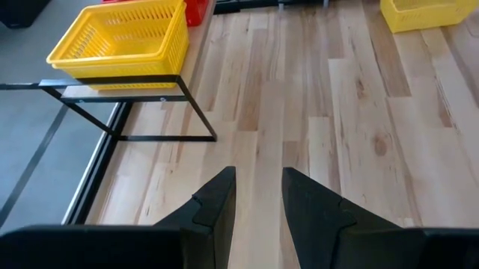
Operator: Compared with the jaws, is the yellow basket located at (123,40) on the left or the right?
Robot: Left
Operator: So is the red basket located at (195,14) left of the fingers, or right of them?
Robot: Left
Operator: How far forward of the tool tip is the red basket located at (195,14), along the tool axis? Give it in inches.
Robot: Approx. 12in
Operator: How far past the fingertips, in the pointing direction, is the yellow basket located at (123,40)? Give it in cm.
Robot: Approx. 30cm
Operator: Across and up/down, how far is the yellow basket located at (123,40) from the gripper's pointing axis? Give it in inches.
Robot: Left: 8in; up: 3in
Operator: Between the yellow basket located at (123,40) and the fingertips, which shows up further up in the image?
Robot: The yellow basket located at (123,40)
